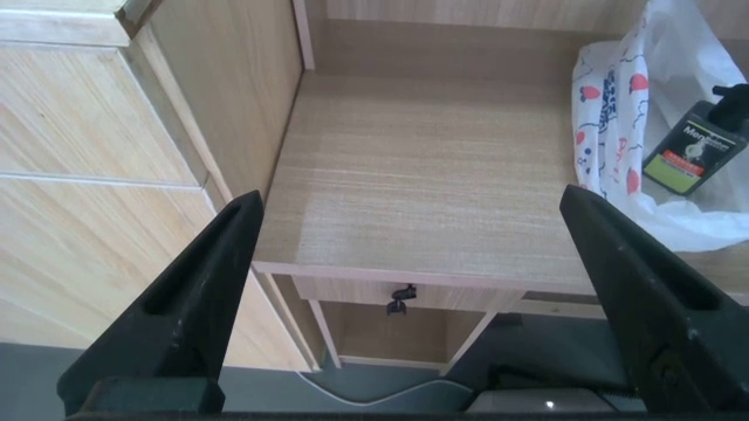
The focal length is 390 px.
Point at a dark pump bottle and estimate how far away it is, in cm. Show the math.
Location: (688, 146)
Opposite edges: (683, 116), (728, 161)
Size in the image = sqrt((728 - 683)^2 + (161 - 116)^2) = 64 px
Real size ≈ 6.3 cm
Distance = focal length * real size / size in the image = 390 * 6.3 / 64 = 38.4 cm
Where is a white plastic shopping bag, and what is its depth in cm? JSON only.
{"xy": [614, 107], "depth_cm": 44.2}
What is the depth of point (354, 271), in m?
0.396
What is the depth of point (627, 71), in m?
0.450
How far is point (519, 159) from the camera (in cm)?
47.9
